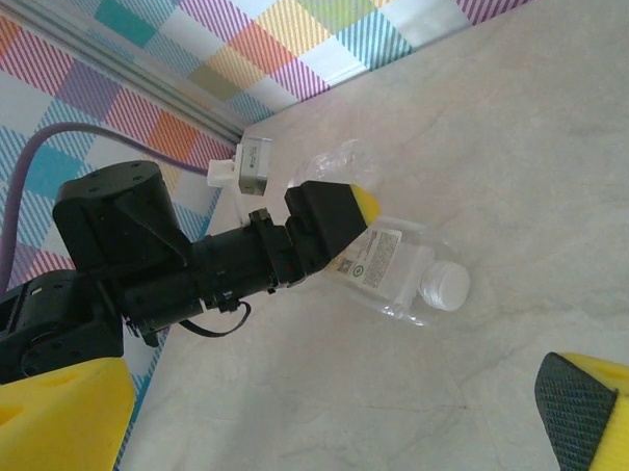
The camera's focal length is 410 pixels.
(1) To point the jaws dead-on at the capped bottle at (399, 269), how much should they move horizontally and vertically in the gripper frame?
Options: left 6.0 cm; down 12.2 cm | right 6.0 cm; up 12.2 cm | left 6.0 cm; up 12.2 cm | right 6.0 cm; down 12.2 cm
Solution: right 6.0 cm; down 12.2 cm
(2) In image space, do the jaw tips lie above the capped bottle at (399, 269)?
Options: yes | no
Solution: no
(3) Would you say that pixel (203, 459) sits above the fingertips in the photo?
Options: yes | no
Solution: no
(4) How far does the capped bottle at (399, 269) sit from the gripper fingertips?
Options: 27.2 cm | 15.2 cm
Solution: 27.2 cm
